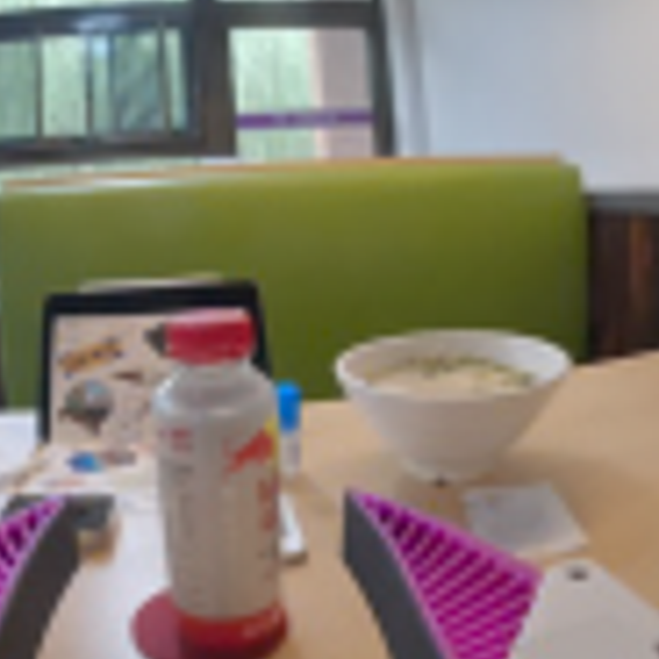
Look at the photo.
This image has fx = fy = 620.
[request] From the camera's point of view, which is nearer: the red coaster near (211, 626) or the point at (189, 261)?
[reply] The nearer one is the red coaster near (211, 626).
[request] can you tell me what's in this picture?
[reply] a bottle with a red cap, a white bowl of what looks like food, and a dark-framed item covered in stickers are on a table in front of a green padded bench, with purple and grey gripper fingers at the bottom.
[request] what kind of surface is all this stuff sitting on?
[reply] a light wooden table
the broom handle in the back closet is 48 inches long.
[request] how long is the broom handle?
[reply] 48 inches
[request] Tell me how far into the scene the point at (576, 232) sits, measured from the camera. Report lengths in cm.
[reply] Close to 139 cm.
